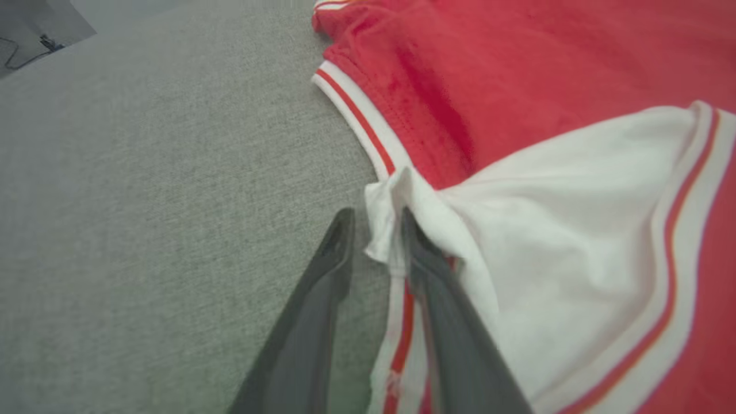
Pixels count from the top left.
Depth of the surface at (172,113) from the viewer? Answer in meters. Roughly is fine. Just the number.
=> 0.14
Depth of the surface at (244,203) from the viewer? Answer in meters. Roughly is fine. Just the number.
=> 0.11
Depth of the surface at (671,53) from the viewer? Answer in meters. Roughly is fine. Just the number.
=> 0.12
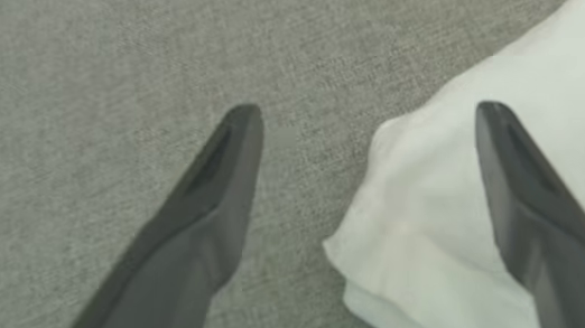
Depth of the surface at (465,67) from the viewer? Answer in meters. Roughly is fine. Just the number.
=> 0.12
Depth of the surface at (560,207) from the viewer? Answer in meters. Roughly is fine. Just the number.
=> 0.08
Depth of the surface at (377,314) from the viewer? Answer in meters. Roughly is fine. Just the number.
=> 0.12
